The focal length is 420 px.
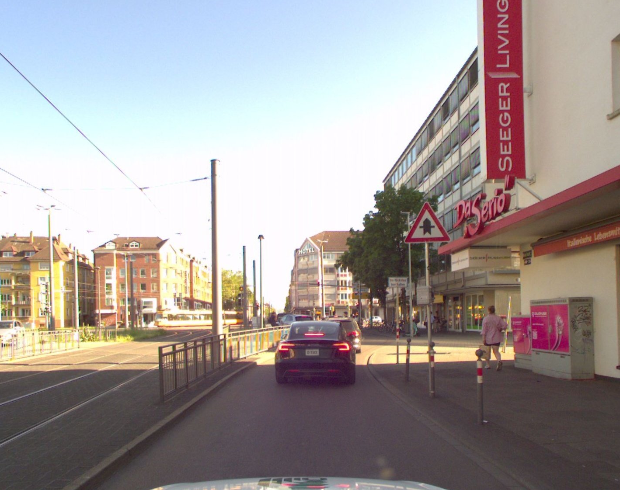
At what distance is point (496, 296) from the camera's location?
96.1ft

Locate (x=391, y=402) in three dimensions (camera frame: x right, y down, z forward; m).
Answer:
(1.44, 2.76, 7.24)

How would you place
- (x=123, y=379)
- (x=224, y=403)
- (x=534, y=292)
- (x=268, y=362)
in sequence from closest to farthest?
1. (x=224, y=403)
2. (x=123, y=379)
3. (x=534, y=292)
4. (x=268, y=362)

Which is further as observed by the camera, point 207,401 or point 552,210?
point 552,210

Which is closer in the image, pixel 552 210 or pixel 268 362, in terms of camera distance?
pixel 552 210

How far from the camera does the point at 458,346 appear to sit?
19.2 meters

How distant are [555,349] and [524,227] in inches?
108

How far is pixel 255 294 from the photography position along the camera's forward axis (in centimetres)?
3714

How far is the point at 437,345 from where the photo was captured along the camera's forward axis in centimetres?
2063

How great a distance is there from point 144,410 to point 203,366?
3245 mm

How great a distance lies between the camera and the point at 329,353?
29.0 ft

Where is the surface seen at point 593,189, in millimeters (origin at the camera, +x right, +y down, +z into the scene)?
(4356, -790, 7066)

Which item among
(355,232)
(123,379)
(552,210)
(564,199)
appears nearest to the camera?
(564,199)

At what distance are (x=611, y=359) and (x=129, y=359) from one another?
1387 cm

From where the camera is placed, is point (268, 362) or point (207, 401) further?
point (268, 362)

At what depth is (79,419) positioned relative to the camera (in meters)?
5.62

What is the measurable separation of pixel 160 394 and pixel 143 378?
2.64 metres

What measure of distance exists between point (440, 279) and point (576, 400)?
107ft

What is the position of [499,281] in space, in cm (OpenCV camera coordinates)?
(1268, 258, 2943)

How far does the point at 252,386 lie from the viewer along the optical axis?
900cm

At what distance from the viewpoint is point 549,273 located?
10678mm

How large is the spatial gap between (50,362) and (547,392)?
1470cm

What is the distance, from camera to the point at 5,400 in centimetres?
717
